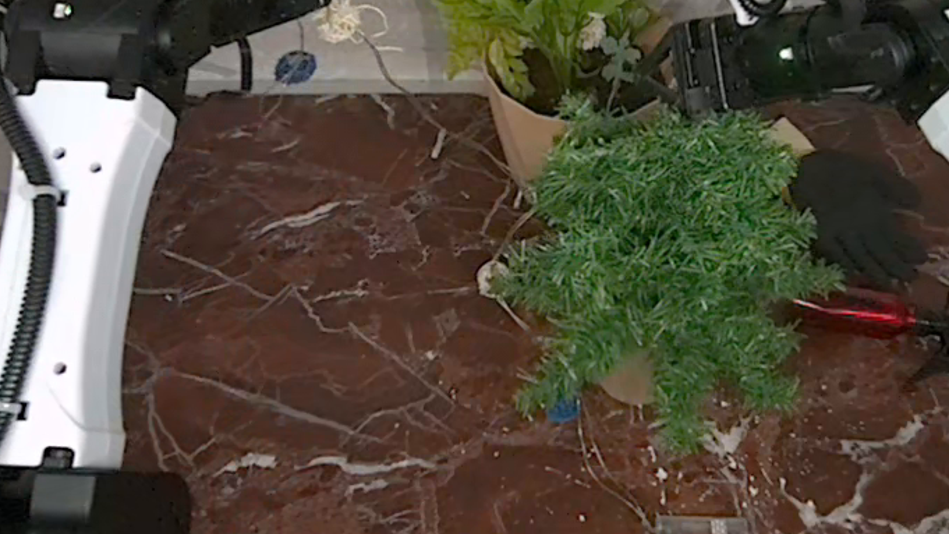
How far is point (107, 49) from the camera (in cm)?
49.6
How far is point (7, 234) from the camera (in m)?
0.474
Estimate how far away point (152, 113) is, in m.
0.512
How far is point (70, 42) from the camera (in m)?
0.500
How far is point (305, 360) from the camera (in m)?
1.013
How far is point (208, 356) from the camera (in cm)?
101.0
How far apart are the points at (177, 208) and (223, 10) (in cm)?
58.2
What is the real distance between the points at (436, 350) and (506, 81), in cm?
27.5
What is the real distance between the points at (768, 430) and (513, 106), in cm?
38.6
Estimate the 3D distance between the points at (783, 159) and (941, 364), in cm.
38.9
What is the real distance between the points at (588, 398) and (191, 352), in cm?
39.5
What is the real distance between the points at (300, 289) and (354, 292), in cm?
5.6
